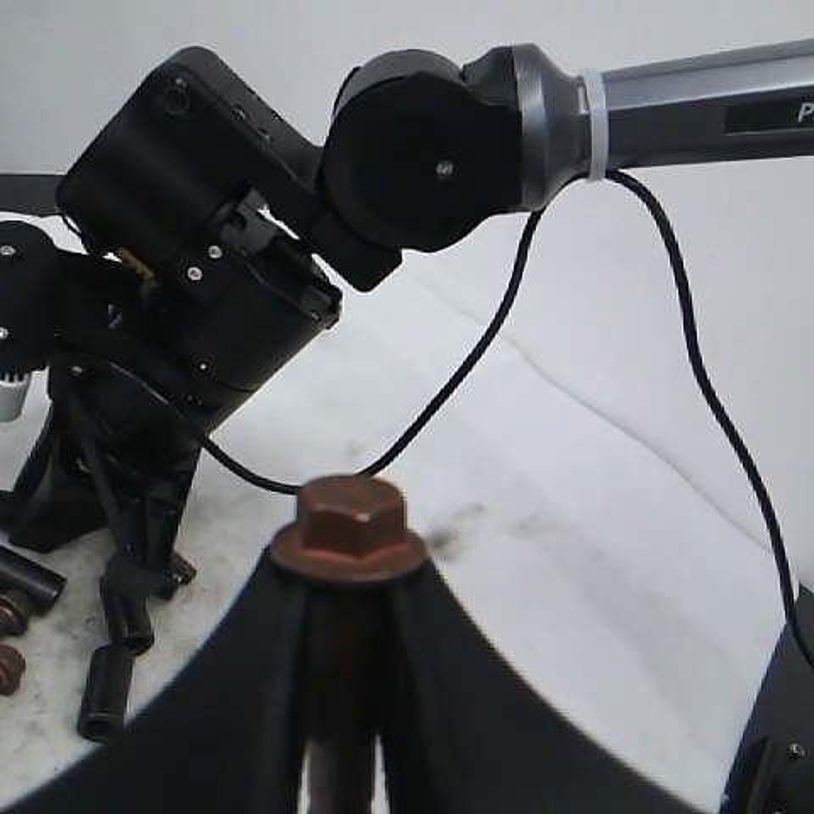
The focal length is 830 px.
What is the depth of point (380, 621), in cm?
10.2
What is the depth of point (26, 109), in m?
1.17
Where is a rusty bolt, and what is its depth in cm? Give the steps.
Position in the image: (348, 524)
Opposite edges: (288, 526), (413, 533)
Apparent size = √((413 − 288)² + (533 − 526)²) = 125 px
Actual size ≈ 1.7 cm
Depth = focal length × actual size / apparent size = 830 × 1.7 / 125 = 11.3 cm
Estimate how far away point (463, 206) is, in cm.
29.6
